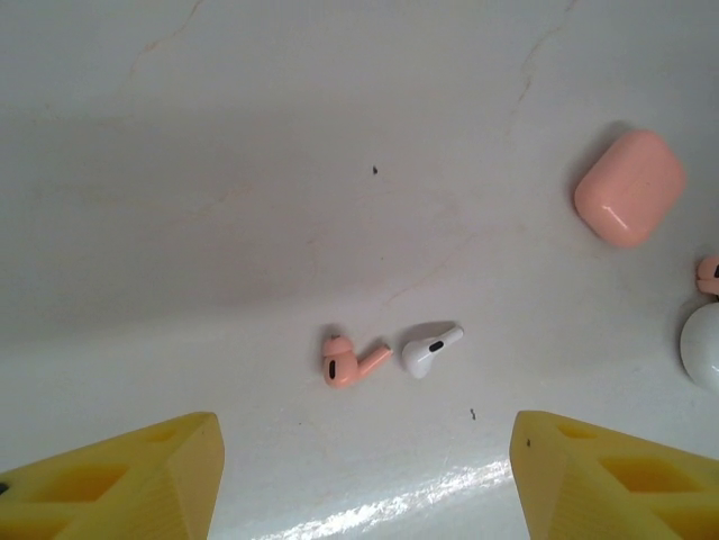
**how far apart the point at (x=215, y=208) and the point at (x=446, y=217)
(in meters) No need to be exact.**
0.11 m.

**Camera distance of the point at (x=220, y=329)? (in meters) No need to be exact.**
0.19 m.

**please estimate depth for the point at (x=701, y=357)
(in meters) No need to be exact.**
0.23 m.

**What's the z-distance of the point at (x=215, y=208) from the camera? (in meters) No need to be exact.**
0.19 m.

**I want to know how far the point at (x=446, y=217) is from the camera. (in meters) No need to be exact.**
0.21 m.

